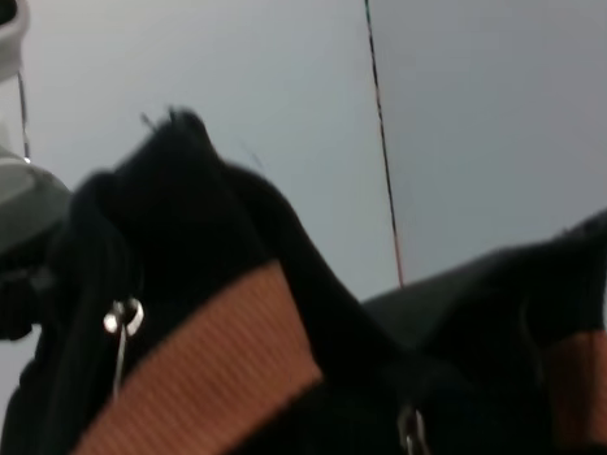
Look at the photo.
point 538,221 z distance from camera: 76.3 cm
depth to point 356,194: 96.0 cm
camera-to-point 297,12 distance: 95.8 cm
